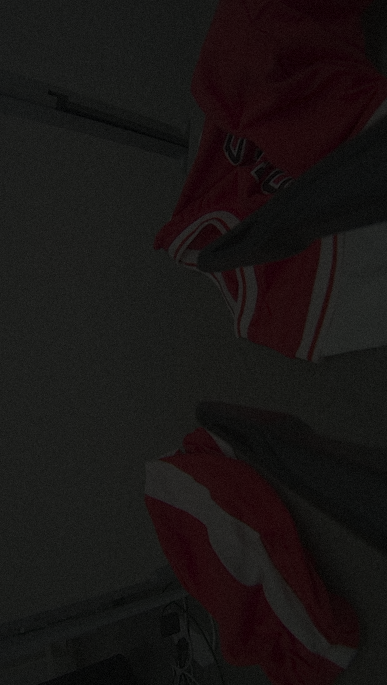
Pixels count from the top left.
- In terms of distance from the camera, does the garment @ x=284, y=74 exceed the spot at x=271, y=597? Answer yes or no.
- no
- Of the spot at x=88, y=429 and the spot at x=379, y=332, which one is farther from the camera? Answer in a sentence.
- It's the spot at x=88, y=429.
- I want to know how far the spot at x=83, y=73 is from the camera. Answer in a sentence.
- I'd estimate 575 mm.
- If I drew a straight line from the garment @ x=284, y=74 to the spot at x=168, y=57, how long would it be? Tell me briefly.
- About 630 mm.
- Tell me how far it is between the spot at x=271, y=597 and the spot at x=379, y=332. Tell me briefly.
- About 190 mm apart.
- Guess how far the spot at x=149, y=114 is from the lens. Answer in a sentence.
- The spot at x=149, y=114 sits about 646 mm away.
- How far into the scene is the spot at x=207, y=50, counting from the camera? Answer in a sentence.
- I'd estimate 208 mm.
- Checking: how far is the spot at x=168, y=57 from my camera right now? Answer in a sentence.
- It's roughly 641 mm from the lens.
